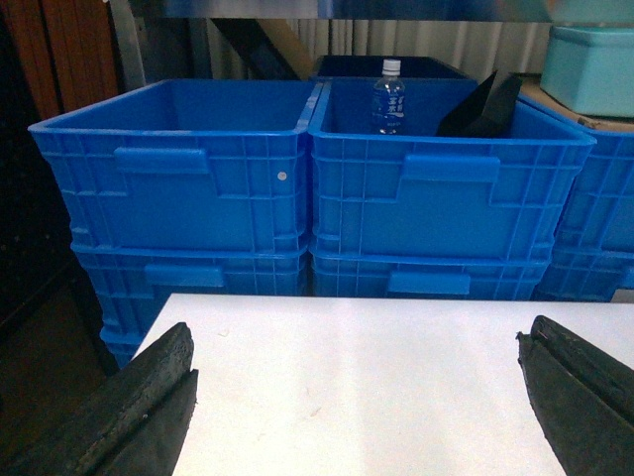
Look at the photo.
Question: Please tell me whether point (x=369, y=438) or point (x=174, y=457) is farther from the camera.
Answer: Point (x=369, y=438)

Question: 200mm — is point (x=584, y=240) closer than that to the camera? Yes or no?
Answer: No

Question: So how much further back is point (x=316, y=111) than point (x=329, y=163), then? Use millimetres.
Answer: 83mm

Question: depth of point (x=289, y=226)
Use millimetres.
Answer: 492mm

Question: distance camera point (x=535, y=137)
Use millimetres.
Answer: 540mm

